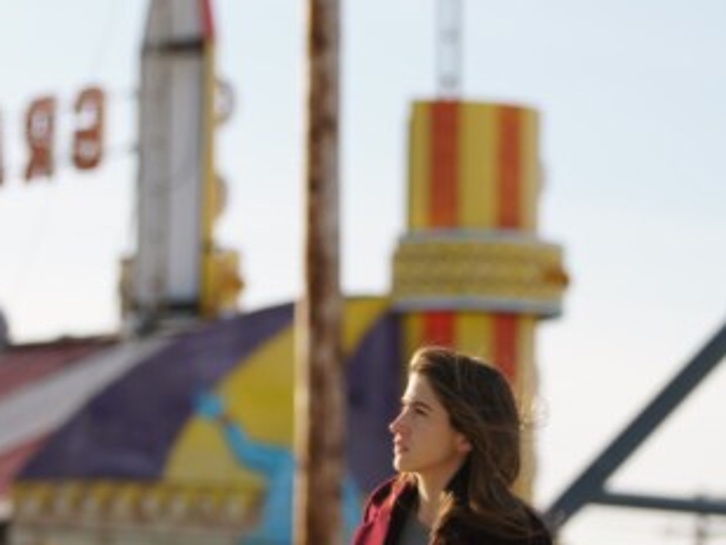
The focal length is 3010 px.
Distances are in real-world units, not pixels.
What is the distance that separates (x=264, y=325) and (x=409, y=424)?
23903mm

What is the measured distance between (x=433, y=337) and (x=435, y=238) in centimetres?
99

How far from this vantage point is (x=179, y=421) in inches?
1145

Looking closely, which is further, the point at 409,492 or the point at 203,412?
the point at 203,412

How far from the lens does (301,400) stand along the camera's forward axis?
45.8 ft

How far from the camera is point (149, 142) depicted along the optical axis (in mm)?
33955

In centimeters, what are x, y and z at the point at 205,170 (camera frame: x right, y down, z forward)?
(-175, -114, 3339)

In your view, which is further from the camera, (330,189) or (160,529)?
(160,529)

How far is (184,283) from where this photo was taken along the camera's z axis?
108ft

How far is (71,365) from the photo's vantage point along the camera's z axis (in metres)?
31.5

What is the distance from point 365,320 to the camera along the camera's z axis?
30041 millimetres

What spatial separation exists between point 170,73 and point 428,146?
5181 millimetres

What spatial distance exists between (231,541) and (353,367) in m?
2.19

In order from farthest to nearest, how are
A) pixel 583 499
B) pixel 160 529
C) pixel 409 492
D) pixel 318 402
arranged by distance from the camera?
pixel 160 529 > pixel 583 499 > pixel 318 402 > pixel 409 492

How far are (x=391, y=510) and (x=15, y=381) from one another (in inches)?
1017

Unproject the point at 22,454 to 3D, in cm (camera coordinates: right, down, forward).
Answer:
(-321, 172, 2828)

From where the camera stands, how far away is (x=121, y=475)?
1116 inches

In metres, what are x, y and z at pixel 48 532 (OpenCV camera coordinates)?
(-2.90, 2.39, 27.63)

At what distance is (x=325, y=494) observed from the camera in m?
13.8

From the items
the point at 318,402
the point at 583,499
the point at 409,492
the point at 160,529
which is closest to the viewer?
the point at 409,492

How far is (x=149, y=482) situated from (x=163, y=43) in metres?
7.06

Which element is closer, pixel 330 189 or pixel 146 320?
pixel 330 189

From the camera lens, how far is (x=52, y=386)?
101 feet
